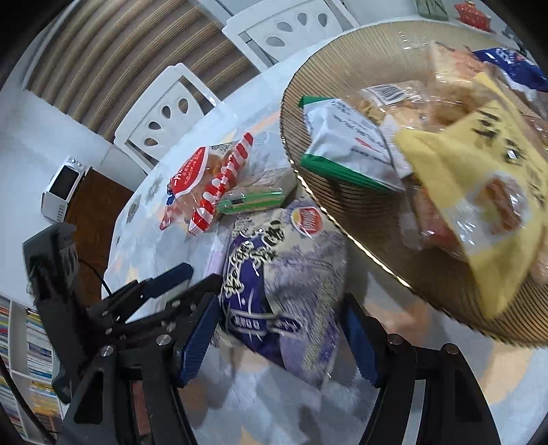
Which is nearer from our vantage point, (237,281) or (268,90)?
(237,281)

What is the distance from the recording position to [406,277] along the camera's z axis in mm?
55

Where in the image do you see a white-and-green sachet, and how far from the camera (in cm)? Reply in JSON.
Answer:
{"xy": [346, 147], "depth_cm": 9.1}

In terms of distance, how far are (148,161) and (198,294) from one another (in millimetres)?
698

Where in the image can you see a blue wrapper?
(510,65)

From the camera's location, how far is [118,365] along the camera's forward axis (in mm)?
55

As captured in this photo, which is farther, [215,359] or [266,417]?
[215,359]

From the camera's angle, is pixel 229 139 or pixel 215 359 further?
pixel 229 139

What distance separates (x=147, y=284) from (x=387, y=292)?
8.05 inches

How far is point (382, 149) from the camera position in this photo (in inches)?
3.81

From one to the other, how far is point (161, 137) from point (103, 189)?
4.038 feet

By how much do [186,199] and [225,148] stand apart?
0.197 ft

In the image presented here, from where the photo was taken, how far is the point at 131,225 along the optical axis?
1.413 feet

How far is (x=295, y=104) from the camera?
0.376ft

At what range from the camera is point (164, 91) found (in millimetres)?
461

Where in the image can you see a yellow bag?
(480, 191)

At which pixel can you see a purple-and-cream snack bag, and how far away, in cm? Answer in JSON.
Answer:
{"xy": [274, 284], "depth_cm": 10.3}

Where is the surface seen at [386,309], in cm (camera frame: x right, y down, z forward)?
(6.5, 4.0, 10.8)

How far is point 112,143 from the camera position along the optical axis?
4.125 ft

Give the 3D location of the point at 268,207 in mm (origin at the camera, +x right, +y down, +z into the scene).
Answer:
(-5, -23, 141)

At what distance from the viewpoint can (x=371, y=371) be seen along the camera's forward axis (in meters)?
0.058
